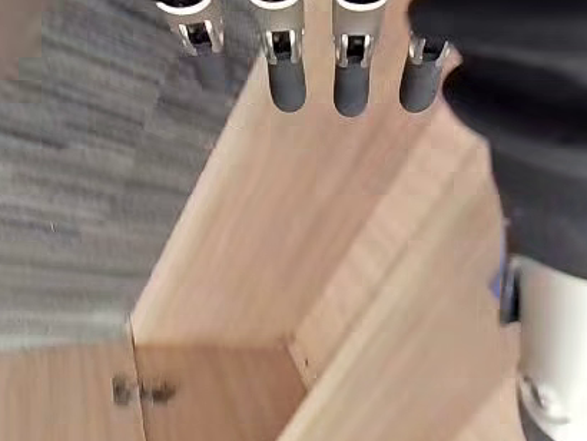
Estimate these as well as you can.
closer one? pixel (x=291, y=75) / pixel (x=242, y=218)
Answer in JSON.
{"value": "pixel (x=291, y=75)"}

Which is the more distant of pixel (x=162, y=312) and pixel (x=483, y=251)? Answer in JSON.
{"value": "pixel (x=162, y=312)"}

Range to pixel (x=85, y=347) (m)? Answer in JSON.
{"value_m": 0.799}

